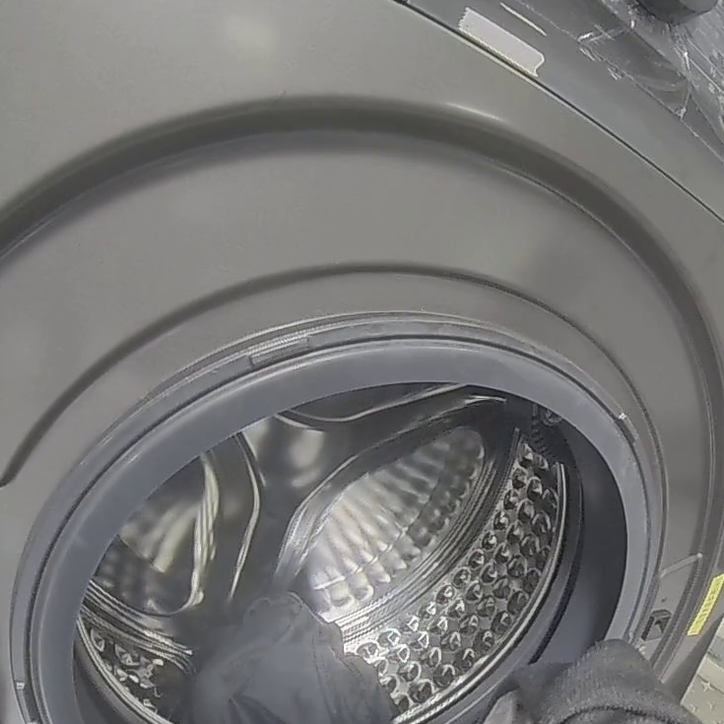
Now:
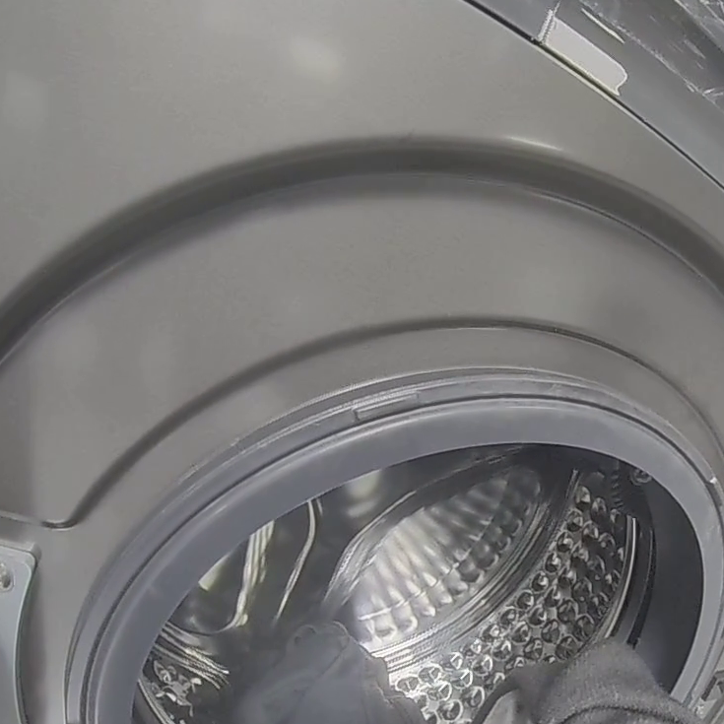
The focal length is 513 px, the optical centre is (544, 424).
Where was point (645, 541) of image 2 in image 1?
[573, 486]
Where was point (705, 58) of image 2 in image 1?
[577, 5]
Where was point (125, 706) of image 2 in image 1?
[66, 658]
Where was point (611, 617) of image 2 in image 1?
[551, 565]
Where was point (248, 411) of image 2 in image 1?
[157, 362]
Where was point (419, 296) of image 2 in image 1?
[309, 247]
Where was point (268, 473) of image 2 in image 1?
[177, 418]
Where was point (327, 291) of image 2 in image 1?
[222, 246]
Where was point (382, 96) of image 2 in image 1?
[260, 63]
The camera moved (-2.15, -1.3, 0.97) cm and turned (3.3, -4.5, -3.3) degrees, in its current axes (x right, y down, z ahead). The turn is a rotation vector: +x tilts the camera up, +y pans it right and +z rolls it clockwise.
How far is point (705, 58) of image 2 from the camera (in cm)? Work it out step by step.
Same point in image 1: (577, 5)
Lens distortion: too large to triangulate
Estimated depth ~ 14.6 cm
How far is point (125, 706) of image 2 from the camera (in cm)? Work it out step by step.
Same point in image 1: (66, 658)
Lens distortion: too large to triangulate
Estimated depth ~ 12.4 cm
